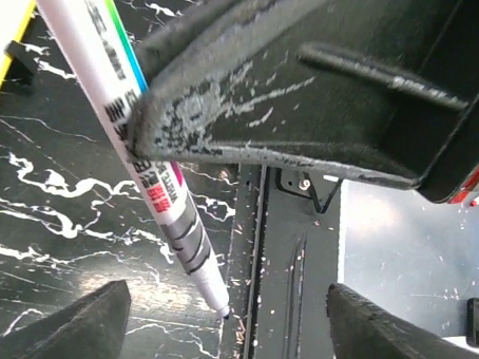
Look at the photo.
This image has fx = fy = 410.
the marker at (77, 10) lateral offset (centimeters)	2.0 to the left
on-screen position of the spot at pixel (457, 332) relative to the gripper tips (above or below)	below
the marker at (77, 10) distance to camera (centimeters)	6.0
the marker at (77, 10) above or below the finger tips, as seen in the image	above
